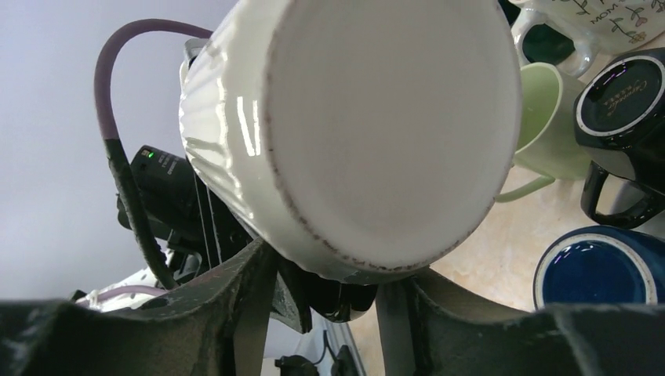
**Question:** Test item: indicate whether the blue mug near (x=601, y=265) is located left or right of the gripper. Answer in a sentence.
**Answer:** The side of the gripper that the blue mug near (x=601, y=265) is on is the right.

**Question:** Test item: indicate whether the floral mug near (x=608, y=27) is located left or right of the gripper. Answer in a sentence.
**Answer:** The side of the gripper that the floral mug near (x=608, y=27) is on is the right.

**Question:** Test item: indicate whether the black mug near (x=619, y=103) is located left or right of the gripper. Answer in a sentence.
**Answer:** The side of the gripper that the black mug near (x=619, y=103) is on is the right.

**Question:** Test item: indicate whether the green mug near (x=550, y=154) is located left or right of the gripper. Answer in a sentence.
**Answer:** The side of the gripper that the green mug near (x=550, y=154) is on is the right.

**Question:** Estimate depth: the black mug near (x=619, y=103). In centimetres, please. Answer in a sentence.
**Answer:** Measured from the camera, the black mug near (x=619, y=103) is 18.8 centimetres away.

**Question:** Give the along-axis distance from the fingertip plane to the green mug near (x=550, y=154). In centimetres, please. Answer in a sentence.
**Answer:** Projected onto the approach axis, the distance from the fingertips to the green mug near (x=550, y=154) comes to 12.4 centimetres.

